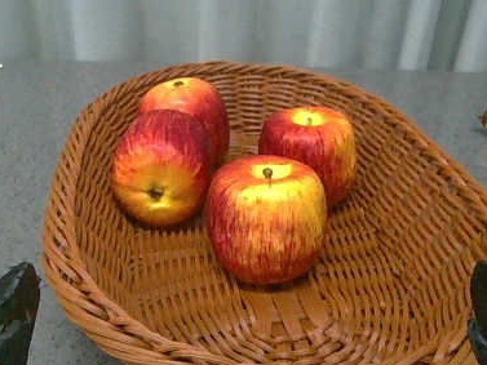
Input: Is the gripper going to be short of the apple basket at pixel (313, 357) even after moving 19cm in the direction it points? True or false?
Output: False.
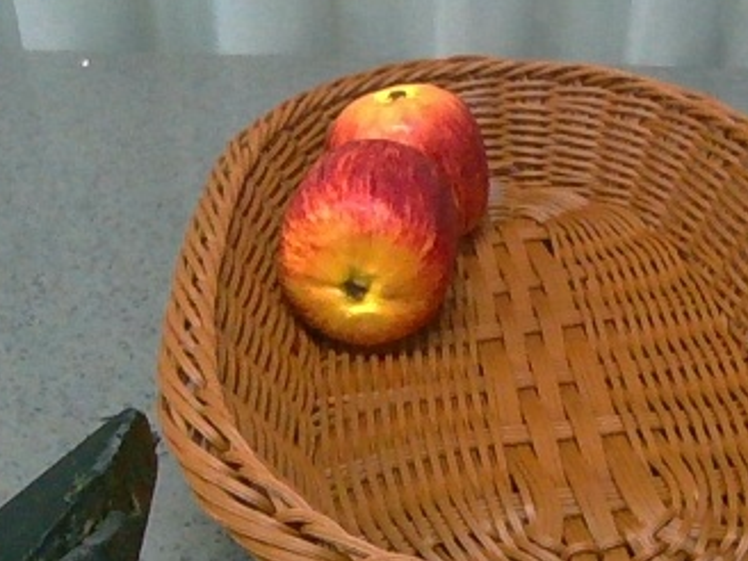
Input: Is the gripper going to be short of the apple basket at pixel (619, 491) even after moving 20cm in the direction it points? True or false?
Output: False.
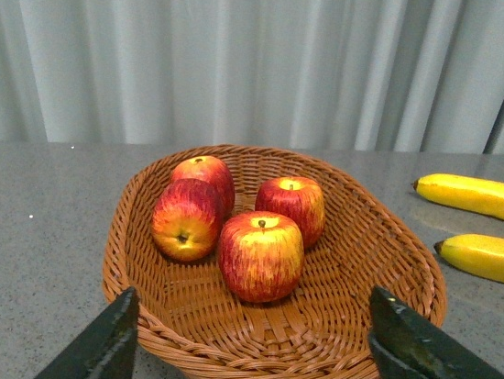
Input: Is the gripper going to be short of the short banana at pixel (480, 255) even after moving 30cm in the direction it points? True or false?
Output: False.
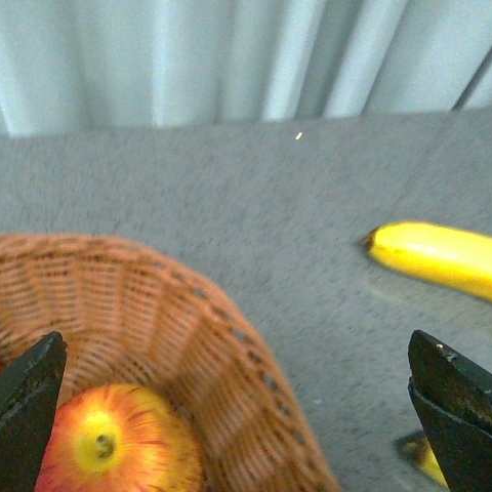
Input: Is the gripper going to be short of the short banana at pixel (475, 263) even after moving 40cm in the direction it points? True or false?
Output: False.
